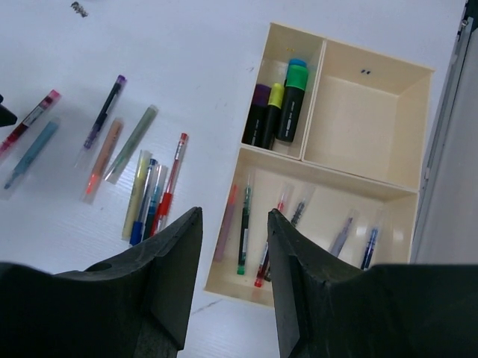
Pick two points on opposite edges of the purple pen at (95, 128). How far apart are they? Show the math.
Physical size ≈ 13.7 cm
Endpoints: (77, 166), (123, 76)
Size in pixels = sqrt((123 - 77)^2 + (166 - 76)^2) = 101 px
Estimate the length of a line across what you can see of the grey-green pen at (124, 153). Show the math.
Physical size ≈ 11.7 cm
Endpoints: (108, 181), (153, 106)
Size in pixels = sqrt((153 - 108)^2 + (181 - 106)^2) = 87 px
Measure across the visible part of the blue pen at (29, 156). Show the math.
Physical size ≈ 11.1 cm
Endpoints: (6, 190), (57, 118)
Size in pixels = sqrt((57 - 6)^2 + (190 - 118)^2) = 88 px
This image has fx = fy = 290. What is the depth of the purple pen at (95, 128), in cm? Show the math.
Depth = focal length * physical size / size in pixels = 290 * 13.7 / 101 = 39.3 cm
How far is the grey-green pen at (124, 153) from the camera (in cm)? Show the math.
Depth = focal length * physical size / size in pixels = 290 * 11.7 / 87 = 39.0 cm
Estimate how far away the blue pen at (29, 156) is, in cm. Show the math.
Depth = focal length * physical size / size in pixels = 290 * 11.1 / 88 = 36.6 cm
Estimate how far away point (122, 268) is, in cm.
7.5
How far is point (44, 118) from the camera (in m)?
0.387
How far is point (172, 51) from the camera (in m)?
0.421
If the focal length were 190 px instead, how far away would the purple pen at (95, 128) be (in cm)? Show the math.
Depth = focal length * physical size / size in pixels = 190 * 13.7 / 101 = 25.8 cm
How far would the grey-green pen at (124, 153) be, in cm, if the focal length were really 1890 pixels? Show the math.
Depth = focal length * physical size / size in pixels = 1890 * 11.7 / 87 = 254.2 cm
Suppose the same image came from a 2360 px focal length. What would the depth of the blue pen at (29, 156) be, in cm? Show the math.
Depth = focal length * physical size / size in pixels = 2360 * 11.1 / 88 = 297.7 cm
